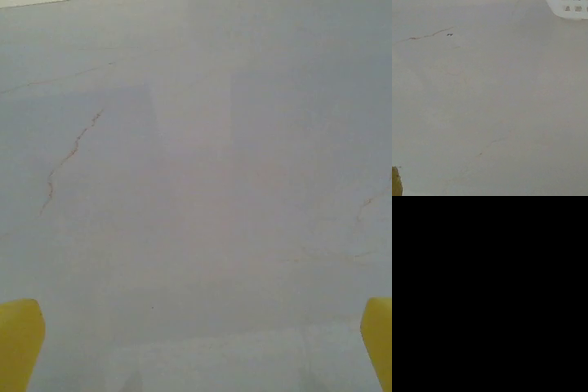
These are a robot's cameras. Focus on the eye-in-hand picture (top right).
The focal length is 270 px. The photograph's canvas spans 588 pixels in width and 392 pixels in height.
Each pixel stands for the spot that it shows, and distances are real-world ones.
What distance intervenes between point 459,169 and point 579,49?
13.1 cm

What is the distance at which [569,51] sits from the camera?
21.4 centimetres

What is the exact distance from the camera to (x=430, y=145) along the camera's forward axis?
20.3 centimetres

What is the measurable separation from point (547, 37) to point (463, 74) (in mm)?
81

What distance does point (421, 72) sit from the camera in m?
0.254

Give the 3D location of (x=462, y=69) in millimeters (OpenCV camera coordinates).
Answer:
(-23, -25, 240)

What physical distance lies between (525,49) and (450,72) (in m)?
0.068

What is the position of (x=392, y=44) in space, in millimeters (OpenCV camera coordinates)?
(-101, -57, 295)

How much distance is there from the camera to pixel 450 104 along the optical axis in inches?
8.67

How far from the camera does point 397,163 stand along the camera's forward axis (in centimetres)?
20.1

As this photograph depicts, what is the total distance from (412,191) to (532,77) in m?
0.116

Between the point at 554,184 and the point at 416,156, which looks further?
the point at 416,156

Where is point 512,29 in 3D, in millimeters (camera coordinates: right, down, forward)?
(22, -65, 252)

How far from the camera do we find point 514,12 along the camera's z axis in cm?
26.7

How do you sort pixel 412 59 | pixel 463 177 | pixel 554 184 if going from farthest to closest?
1. pixel 412 59
2. pixel 463 177
3. pixel 554 184

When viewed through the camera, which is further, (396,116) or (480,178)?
(396,116)

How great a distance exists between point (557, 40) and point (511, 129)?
0.300 feet

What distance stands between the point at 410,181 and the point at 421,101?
68 mm

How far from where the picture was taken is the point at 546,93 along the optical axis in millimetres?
197

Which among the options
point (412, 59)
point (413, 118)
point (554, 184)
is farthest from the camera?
point (412, 59)

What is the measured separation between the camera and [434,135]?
0.679 ft

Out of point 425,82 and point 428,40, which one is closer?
point 425,82

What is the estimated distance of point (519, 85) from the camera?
0.687 ft
